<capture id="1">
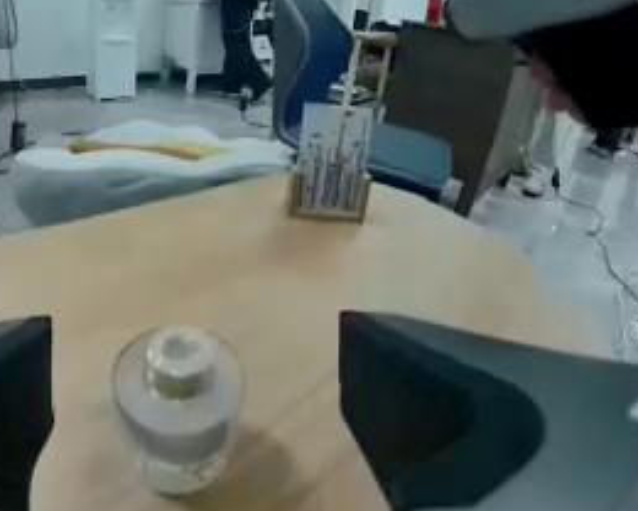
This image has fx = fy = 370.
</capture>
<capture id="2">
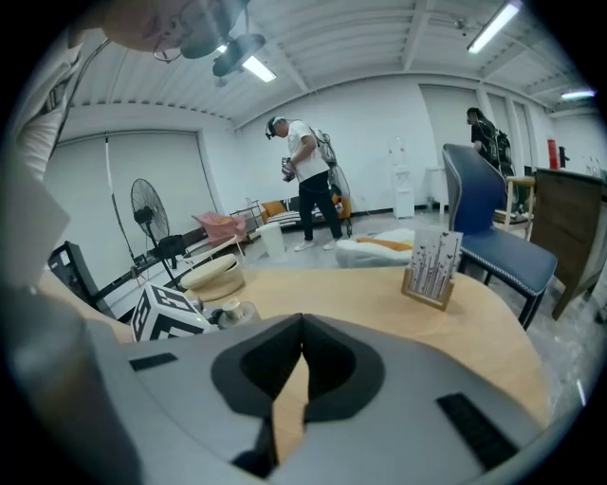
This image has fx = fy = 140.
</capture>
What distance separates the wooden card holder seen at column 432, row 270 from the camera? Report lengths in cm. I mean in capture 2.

Around 22.8cm

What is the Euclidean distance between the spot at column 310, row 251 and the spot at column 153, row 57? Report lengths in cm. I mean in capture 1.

Around 321.6cm

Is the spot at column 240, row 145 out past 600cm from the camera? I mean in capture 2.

No

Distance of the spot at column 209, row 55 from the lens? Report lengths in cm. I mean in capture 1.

Around 271.5cm

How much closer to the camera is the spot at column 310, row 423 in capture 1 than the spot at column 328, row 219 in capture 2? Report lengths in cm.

135.0cm

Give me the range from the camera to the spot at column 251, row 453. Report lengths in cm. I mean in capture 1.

Around 24.4cm

